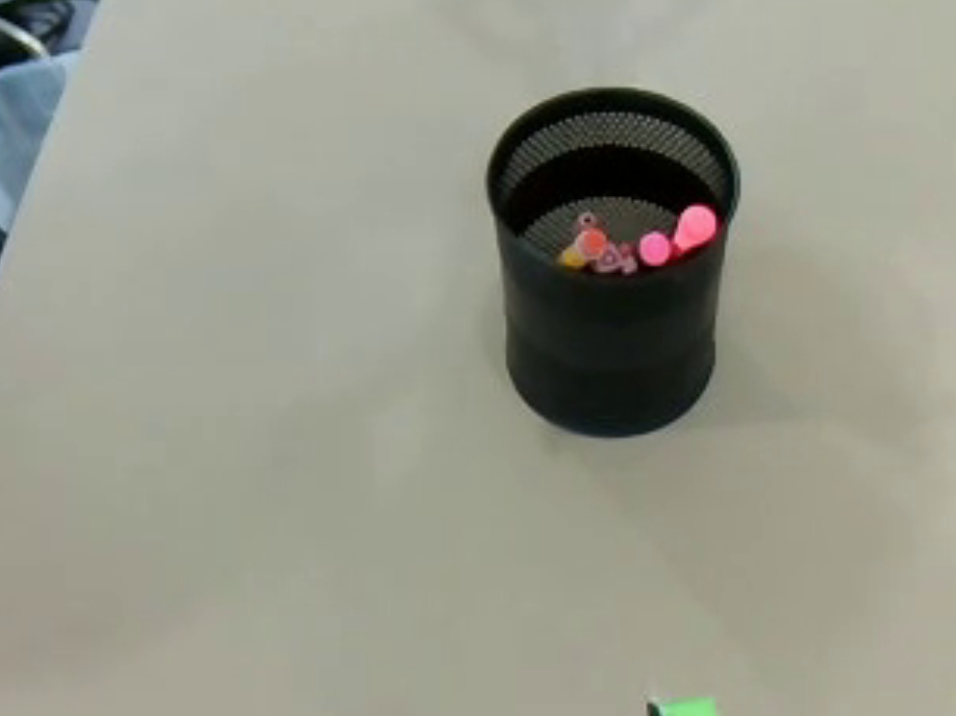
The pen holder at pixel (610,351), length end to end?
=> ~12.5 cm.
